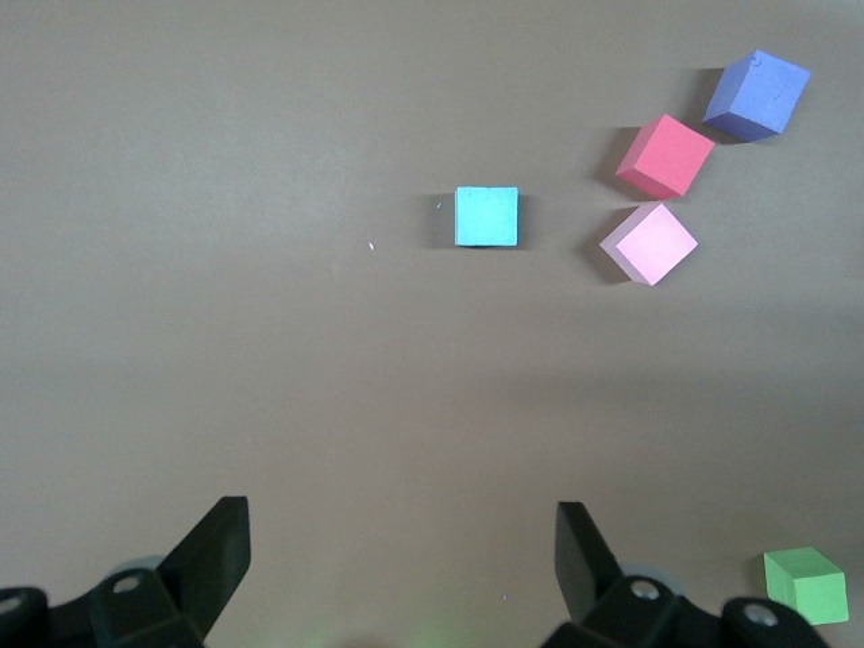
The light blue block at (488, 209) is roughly 6.4 centimetres across.
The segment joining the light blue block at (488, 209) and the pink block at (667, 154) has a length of 18.8 centimetres.
